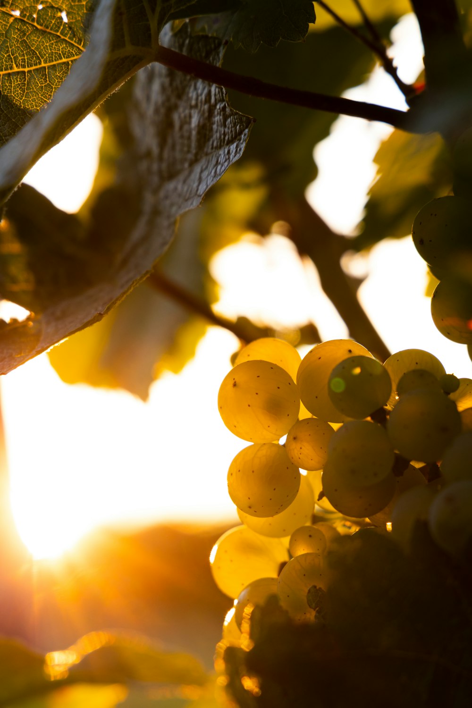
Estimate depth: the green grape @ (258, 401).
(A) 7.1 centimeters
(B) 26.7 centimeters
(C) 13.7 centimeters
(C) 13.7 centimeters
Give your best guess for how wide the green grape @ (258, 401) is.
1.4 centimeters
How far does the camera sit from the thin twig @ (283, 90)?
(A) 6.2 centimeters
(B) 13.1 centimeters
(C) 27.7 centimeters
(B) 13.1 centimeters
